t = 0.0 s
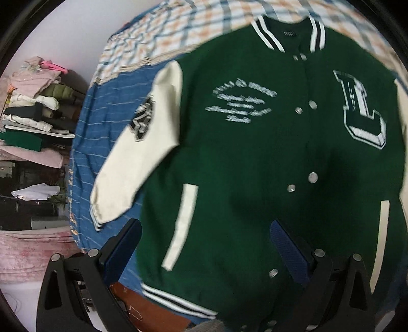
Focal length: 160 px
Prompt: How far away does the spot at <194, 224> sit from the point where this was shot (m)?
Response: ~0.251 metres.

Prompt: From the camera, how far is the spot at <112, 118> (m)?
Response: ~0.450 metres.

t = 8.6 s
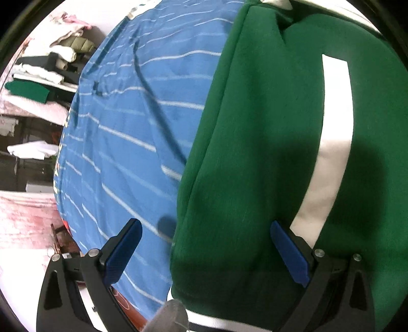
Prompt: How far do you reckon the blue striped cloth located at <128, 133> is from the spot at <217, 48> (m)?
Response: ~0.145 metres.

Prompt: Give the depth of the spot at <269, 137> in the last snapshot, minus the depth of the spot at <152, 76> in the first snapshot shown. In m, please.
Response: -0.277 metres.

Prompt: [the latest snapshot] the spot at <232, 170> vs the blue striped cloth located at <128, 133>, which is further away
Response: The blue striped cloth located at <128, 133>.

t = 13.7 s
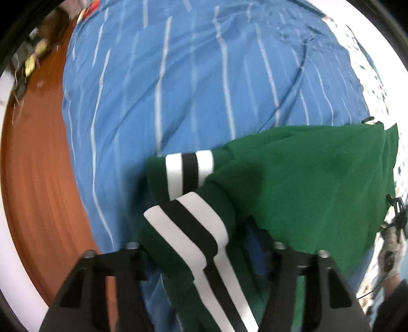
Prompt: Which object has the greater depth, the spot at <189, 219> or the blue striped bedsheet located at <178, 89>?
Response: The blue striped bedsheet located at <178, 89>.

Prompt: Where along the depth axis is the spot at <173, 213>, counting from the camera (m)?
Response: ~0.092 metres.

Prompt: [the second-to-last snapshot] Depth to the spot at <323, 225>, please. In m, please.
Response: ~0.079 metres.

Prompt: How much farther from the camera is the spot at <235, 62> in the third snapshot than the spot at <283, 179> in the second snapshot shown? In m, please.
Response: 0.055 metres.

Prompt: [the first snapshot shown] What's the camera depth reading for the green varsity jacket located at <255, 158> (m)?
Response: ~0.219 metres.

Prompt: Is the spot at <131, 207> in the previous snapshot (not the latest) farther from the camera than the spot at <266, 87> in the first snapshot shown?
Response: No.

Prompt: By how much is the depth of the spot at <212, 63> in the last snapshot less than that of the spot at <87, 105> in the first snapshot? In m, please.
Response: 0.426 metres.

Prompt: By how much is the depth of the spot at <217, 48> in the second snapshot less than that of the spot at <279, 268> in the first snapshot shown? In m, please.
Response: 0.049 metres.

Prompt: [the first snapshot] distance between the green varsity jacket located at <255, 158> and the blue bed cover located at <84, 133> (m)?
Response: ~0.736 metres.

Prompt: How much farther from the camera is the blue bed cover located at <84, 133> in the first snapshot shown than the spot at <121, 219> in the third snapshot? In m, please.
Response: 0.425 metres.

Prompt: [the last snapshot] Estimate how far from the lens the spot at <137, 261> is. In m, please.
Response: ~0.072 metres.

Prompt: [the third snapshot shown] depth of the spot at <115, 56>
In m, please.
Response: ~0.122 metres.

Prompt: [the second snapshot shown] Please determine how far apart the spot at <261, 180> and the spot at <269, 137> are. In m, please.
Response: ~0.030 metres.

